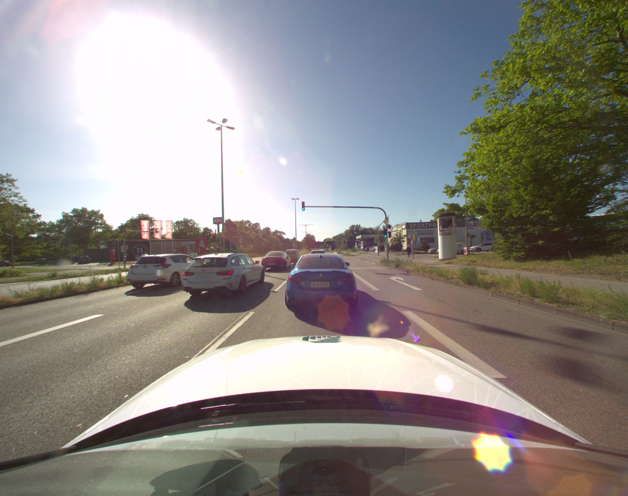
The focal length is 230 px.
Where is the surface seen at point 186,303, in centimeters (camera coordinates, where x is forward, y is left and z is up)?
(698, 391, -166)

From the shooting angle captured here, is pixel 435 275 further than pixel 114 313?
Yes

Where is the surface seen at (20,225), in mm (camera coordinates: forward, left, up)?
(20361, 25841, 1800)

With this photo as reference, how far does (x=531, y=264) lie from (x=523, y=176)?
4352 millimetres

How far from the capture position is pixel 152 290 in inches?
377

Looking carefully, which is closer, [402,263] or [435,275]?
[435,275]

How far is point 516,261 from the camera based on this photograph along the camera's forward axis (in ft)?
41.9

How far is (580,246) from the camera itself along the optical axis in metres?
11.0

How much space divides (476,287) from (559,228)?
20.9 ft

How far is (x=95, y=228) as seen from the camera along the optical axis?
7643 centimetres

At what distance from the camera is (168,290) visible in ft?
30.4

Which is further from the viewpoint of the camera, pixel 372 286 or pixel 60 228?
pixel 60 228

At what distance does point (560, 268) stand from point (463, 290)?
528 centimetres

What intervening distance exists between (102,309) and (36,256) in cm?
10581

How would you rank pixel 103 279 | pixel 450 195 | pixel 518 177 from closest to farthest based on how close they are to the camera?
pixel 103 279
pixel 518 177
pixel 450 195

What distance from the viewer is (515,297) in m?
6.57

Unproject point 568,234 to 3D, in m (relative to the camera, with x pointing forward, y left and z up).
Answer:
(10.82, -11.51, 0.57)

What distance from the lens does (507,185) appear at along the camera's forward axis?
14.4 meters

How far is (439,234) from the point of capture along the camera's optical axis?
2045cm

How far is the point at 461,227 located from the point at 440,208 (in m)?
28.8

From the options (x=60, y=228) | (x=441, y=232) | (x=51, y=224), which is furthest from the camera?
(x=51, y=224)

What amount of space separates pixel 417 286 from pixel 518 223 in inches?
315

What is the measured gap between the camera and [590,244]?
35.0ft
